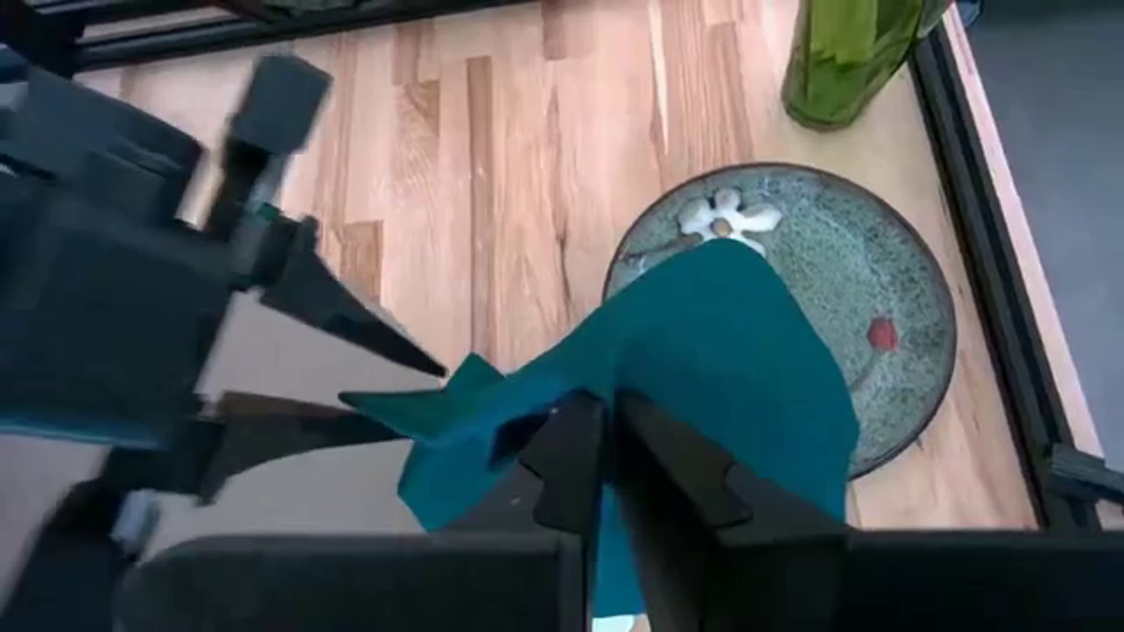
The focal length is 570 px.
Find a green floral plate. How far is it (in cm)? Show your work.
Location: (840, 246)
Edges: (669, 192), (943, 394)
Span in pixels = √((943 - 669)² + (394 - 192)²) = 340 px
True span ≈ 20.8 cm
Depth = focal length × true span / span in pixels = 570 × 20.8 / 340 = 34.9 cm
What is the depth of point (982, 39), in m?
1.317
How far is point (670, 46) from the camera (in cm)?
45.3
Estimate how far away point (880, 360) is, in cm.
35.0
